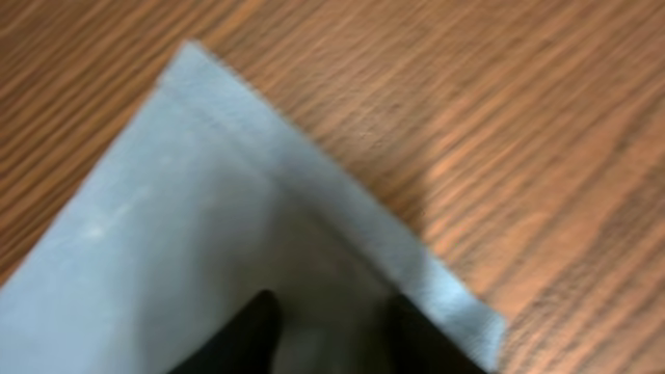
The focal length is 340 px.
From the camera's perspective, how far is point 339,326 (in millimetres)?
100

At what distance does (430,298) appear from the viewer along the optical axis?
0.10 m

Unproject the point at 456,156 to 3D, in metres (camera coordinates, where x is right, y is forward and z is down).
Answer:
(0.036, 0.099, -0.009)

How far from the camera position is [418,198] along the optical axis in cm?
9.9

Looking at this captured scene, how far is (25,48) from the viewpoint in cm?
10.3

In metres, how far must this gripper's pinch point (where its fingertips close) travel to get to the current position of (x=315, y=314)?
0.007

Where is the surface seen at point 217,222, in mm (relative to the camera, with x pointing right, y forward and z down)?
(-35, 101, 10)

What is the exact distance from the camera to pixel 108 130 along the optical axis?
0.10m

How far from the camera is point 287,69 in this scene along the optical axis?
3.97 inches

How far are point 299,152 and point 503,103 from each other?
0.202ft

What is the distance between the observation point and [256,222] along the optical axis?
3.97 inches

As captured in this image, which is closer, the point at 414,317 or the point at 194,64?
the point at 414,317

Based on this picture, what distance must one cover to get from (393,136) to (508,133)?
0.03m

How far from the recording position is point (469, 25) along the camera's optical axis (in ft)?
0.33

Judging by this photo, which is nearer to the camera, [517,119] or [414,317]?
[414,317]

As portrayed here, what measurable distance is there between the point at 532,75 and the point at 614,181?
0.04m

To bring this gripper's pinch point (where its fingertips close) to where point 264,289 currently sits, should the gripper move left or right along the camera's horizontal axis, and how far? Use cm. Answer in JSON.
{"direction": "left", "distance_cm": 2.0}

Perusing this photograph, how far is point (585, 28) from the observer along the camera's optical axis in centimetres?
9.8

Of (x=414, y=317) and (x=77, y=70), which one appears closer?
(x=414, y=317)

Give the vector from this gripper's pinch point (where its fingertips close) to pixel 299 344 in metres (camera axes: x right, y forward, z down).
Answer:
(-0.009, 0.005, 0.013)

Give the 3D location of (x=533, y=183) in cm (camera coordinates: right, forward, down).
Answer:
(5.9, 9.8, -0.1)

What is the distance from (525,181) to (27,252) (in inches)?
5.99

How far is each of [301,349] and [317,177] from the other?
0.05 metres
